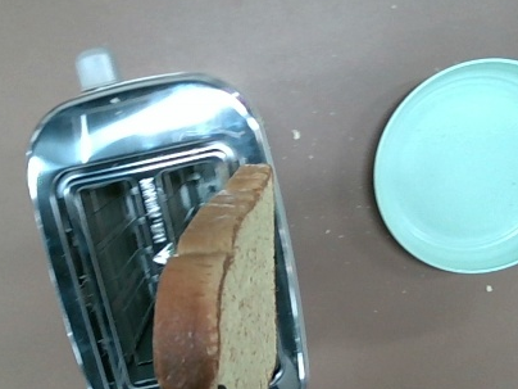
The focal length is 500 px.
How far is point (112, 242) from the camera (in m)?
0.318
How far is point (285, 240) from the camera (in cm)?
32.5
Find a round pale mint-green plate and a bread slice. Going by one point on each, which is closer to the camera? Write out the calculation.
Round pale mint-green plate: pixel (485, 149), depth ≈ 47.0 cm
Bread slice: pixel (214, 315), depth ≈ 14.3 cm
Depths: 14.3 < 47.0
Closer to the camera: bread slice
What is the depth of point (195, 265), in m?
0.153
